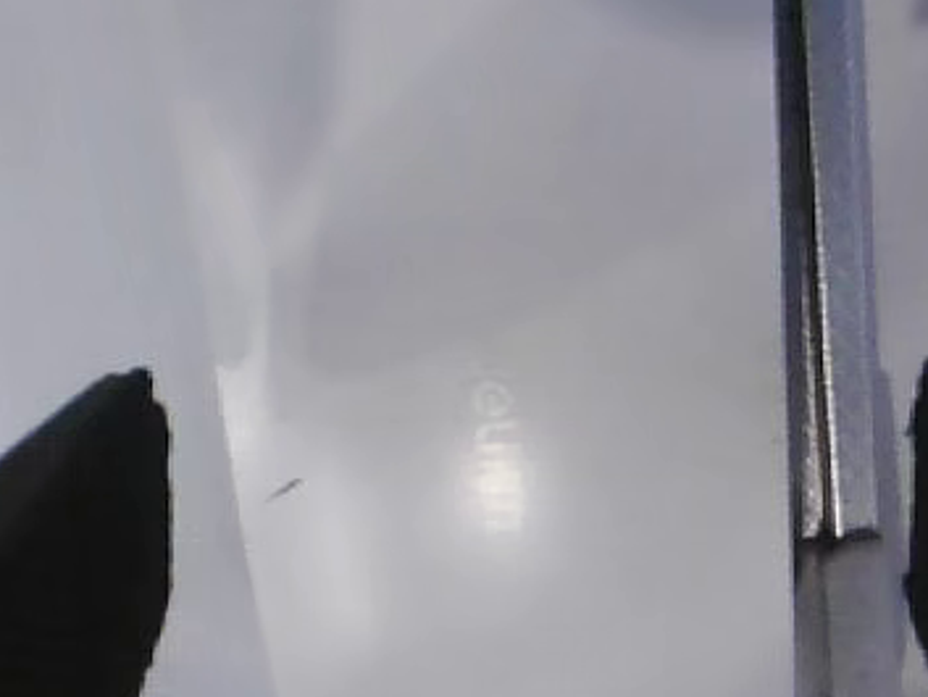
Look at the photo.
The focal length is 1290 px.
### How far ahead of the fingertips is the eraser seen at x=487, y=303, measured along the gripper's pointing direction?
I'd say 0.7in.

